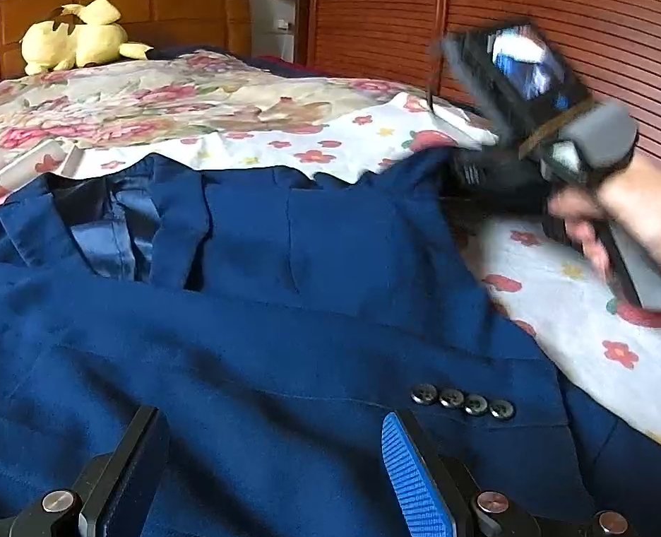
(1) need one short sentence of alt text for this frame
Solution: A blue jacket lies on a floral bed while a hand-held gripper works at its far edge.
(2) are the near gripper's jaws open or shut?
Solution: open
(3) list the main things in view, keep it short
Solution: blue jacket, floral bedding, yellow plush, handheld device, gripper jaws
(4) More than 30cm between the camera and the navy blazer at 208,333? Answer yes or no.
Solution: No.
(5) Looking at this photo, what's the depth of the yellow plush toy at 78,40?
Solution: 106.5cm.
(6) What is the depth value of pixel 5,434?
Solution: 13.0cm.
